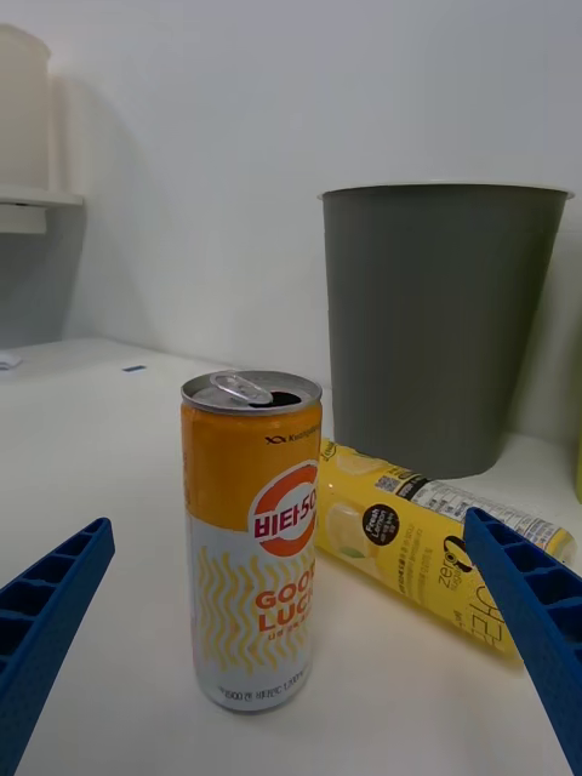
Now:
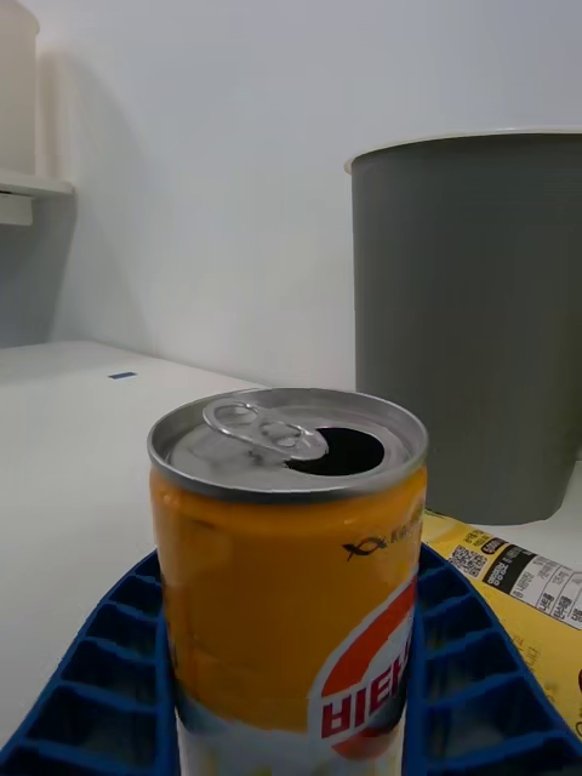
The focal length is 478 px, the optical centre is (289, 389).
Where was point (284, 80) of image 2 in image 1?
[269, 110]
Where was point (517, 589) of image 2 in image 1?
[415, 498]
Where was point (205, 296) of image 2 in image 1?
[205, 296]
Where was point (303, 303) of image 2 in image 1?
[291, 302]
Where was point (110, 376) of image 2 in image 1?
[124, 369]
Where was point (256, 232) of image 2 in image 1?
[248, 240]
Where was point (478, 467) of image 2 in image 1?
[422, 432]
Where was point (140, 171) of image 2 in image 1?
[144, 186]
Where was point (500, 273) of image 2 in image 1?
[429, 283]
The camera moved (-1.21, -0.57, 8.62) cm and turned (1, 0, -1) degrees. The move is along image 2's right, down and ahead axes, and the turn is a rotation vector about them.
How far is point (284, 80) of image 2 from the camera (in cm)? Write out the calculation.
Same point in image 1: (269, 110)
Lens distortion: small
With the camera's turn undone = (269, 110) rotated by (-1, 0, 1) degrees = (274, 121)
Parallax in y = 121 - 80 = 41 px
Pixels from centre = 121 - 389 = -268 px
Depth = (focal length * move down - pixels from centre * move ahead) / parallax = (478 * (-0.57) - (-268) * 8.62) / 41 = (-272.46 - (-2310.16)) / 41 = 2037.7 / 41 = 49.7 cm
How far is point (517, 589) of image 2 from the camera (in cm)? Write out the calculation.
Same point in image 1: (415, 498)
Lens distortion: small
With the camera's turn undone = (415, 498) rotated by (-1, 0, 1) degrees = (414, 509)
Parallax in x = 414 - 517 = -103 px
Pixels from centre = 414 - 289 = 125 px
Depth = (focal length * move right - pixels from centre * move ahead) / parallax = (478 * (-1.21) - 125 * 8.62) / (-103) = (-578.38 - 1077.5) / (-103) = -1655.88 / (-103) = 16.1 cm
